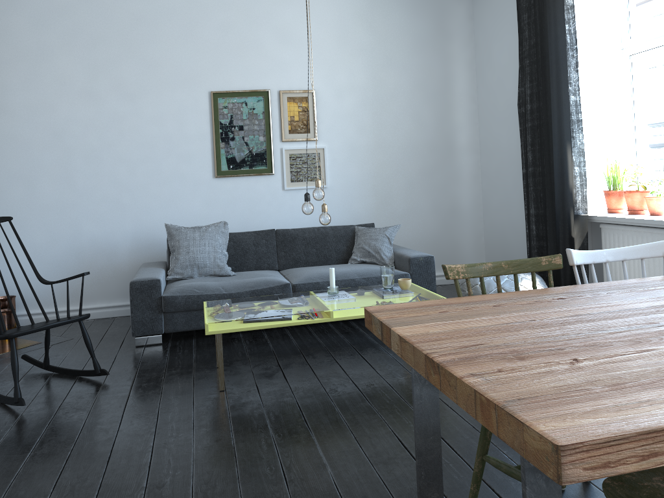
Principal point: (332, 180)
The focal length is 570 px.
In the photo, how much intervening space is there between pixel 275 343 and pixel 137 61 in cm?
290

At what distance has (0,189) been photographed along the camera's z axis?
496 centimetres

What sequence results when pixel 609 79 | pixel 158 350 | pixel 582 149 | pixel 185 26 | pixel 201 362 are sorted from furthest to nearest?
1. pixel 185 26
2. pixel 609 79
3. pixel 582 149
4. pixel 158 350
5. pixel 201 362

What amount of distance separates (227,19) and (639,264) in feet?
13.3

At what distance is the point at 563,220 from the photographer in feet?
14.7

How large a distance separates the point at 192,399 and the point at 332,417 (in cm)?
82

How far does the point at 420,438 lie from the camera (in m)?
1.70

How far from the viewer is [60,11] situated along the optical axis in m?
5.09

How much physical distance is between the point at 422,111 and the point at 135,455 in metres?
4.30

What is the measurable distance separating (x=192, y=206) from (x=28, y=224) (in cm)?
141

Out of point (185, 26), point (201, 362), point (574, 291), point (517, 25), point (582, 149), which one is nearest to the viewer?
point (574, 291)

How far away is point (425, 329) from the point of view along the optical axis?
1.55 m

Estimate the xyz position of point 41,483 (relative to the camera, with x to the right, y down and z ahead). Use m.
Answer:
(-1.14, 1.19, 2.24)

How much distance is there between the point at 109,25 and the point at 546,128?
3933 mm

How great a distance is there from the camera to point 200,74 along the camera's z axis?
211 inches

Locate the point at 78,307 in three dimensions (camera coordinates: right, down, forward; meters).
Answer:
(-2.27, 1.13, 5.09)

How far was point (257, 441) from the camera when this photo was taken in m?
2.51

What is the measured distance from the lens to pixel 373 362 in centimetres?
352

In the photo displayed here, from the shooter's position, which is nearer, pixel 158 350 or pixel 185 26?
pixel 158 350

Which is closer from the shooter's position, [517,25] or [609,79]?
[609,79]

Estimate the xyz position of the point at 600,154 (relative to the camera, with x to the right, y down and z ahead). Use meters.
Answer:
(2.15, -0.22, 4.57)

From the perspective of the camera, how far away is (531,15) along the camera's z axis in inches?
187

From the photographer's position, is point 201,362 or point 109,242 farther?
point 109,242
